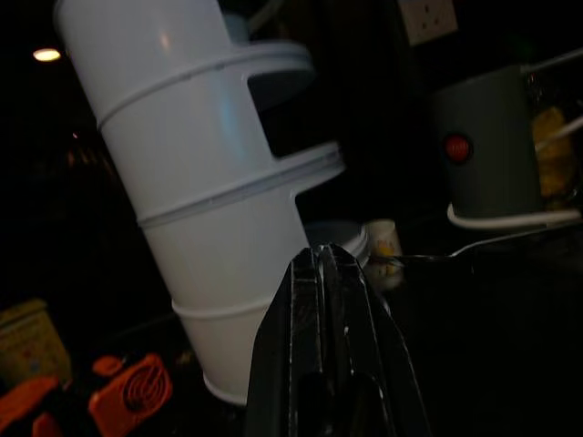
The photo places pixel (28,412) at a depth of 14 inches.
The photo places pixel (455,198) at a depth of 21 inches.
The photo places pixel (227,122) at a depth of 12 inches.
